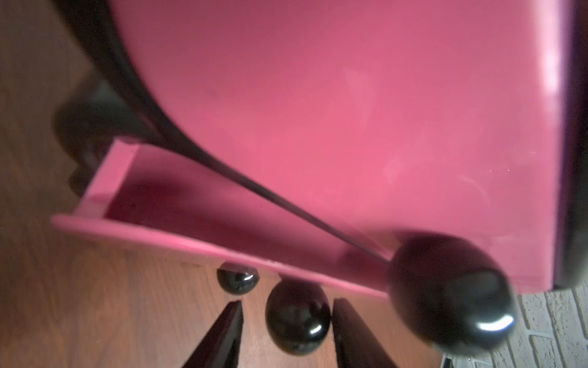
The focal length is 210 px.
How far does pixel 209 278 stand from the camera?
0.521 feet

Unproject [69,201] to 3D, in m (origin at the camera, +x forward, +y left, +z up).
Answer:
(0.116, 0.125, -0.007)

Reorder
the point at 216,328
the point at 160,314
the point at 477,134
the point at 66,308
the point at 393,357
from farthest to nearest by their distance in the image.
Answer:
the point at 393,357 > the point at 160,314 > the point at 66,308 > the point at 216,328 > the point at 477,134

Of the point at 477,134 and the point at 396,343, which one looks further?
the point at 396,343

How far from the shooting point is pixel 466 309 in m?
0.052

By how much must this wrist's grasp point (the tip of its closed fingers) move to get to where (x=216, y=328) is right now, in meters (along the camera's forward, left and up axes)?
(-0.023, 0.026, 0.004)

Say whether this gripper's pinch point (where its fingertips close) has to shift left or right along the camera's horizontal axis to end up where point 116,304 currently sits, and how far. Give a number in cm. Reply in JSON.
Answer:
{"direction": "left", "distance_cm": 10.3}

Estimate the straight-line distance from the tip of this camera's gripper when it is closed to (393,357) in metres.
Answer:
0.335

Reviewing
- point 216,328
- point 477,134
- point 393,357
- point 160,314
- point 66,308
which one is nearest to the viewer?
point 477,134

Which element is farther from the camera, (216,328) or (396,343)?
(396,343)

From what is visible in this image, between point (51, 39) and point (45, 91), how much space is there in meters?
0.033

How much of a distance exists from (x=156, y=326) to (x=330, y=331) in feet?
0.598

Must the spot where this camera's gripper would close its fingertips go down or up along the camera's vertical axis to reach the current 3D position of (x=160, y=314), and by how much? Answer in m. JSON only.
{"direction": "down", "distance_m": 0.027}

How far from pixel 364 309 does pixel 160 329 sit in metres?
0.254

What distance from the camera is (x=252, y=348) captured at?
6.77 inches

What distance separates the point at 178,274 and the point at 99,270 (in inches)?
1.70

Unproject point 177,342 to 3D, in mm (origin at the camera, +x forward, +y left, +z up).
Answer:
(138, 75, -97)

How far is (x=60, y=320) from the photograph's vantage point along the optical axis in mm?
106

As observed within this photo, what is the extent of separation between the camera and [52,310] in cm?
10.5

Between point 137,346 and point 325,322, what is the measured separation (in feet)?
0.391

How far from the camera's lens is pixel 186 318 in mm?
144

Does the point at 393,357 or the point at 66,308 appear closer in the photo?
the point at 66,308

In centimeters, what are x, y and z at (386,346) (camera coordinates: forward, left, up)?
(30.7, -14.3, -22.1)

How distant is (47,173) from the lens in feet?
0.368

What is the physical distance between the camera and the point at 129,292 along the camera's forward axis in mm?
126

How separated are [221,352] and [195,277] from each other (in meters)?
0.103

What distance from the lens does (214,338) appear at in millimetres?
68
